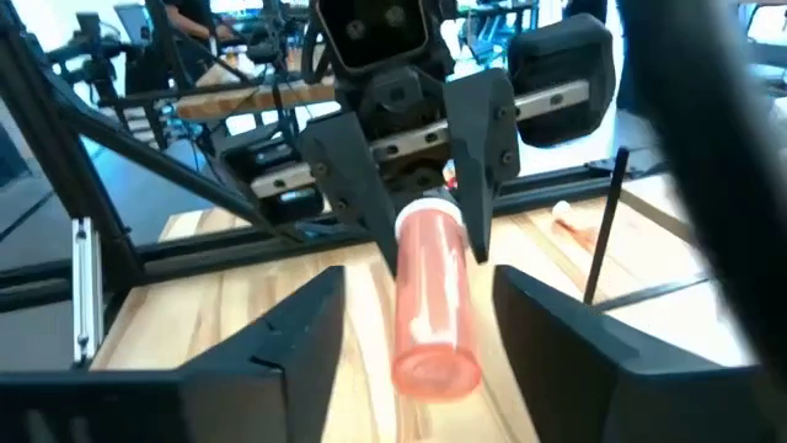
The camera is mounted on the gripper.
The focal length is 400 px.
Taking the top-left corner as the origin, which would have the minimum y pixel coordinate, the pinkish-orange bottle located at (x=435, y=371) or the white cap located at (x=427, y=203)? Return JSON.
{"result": "the white cap"}
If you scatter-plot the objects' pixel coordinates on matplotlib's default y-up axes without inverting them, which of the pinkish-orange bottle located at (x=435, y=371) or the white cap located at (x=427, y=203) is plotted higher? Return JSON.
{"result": "the pinkish-orange bottle"}
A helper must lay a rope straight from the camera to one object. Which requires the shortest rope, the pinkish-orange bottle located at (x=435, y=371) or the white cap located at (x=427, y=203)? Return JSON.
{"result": "the pinkish-orange bottle"}
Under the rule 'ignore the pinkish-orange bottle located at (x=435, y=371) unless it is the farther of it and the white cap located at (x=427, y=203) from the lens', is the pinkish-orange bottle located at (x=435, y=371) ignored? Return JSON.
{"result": "yes"}
